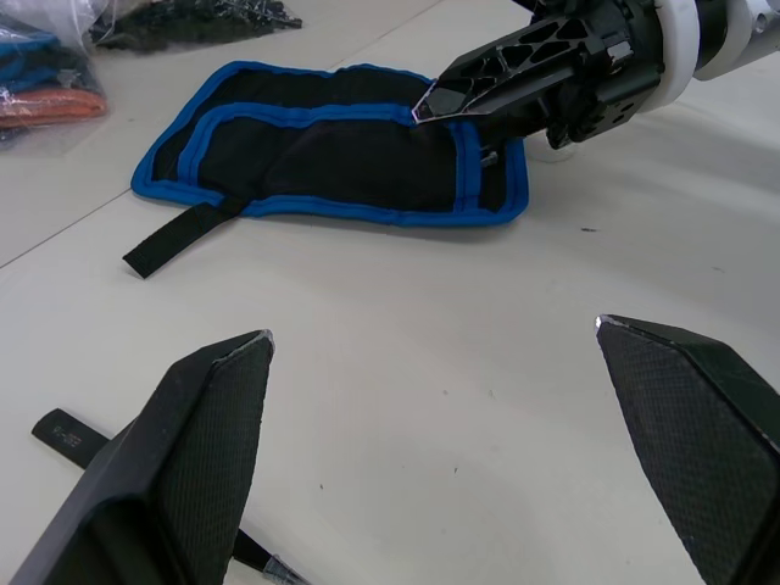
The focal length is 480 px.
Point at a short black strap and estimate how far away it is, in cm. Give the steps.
Pixel: (201, 218)
Opposite edges: (132, 267), (234, 197)
Apparent size = √((234 - 132)² + (267 - 197)²) = 124 px
Actual size ≈ 6.3 cm
Distance = focal length × actual size / apparent size = 480 × 6.3 / 124 = 24.4 cm
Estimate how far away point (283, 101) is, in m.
0.300
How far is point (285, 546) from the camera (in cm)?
15.0
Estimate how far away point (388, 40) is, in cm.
38.7
